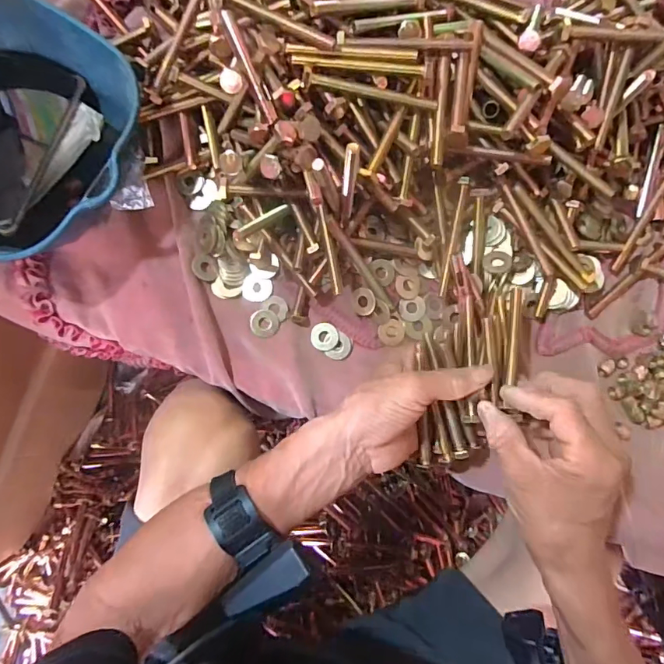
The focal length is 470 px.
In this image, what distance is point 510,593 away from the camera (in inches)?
20.24

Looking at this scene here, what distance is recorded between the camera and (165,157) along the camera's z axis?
0.421 meters

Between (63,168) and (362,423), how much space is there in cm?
31.9

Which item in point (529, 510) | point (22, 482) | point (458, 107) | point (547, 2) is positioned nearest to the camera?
point (529, 510)

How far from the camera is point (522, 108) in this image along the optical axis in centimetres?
35.6

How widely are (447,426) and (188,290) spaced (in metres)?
0.247

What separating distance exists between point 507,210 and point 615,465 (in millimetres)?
225

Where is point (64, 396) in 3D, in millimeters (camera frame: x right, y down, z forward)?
(-408, 99, 716)

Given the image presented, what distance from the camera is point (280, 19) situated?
1.157 feet

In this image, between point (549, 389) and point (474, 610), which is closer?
point (549, 389)

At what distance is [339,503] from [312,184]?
1.687 ft

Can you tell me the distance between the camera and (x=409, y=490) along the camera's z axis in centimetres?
72.0

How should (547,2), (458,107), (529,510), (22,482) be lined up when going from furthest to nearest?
(22,482), (547,2), (458,107), (529,510)

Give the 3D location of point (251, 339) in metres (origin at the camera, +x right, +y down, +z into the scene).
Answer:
(-0.072, 0.007, 0.425)

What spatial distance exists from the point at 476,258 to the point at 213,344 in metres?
0.245

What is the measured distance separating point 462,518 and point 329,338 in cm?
50.2

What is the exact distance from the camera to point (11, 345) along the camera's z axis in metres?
0.589

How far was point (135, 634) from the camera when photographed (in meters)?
0.324

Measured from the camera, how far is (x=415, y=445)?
393 millimetres

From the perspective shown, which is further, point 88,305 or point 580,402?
point 88,305

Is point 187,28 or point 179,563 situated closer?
point 179,563

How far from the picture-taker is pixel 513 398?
13.64 inches

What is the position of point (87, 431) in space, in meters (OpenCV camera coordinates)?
(-0.415, 0.169, 0.795)
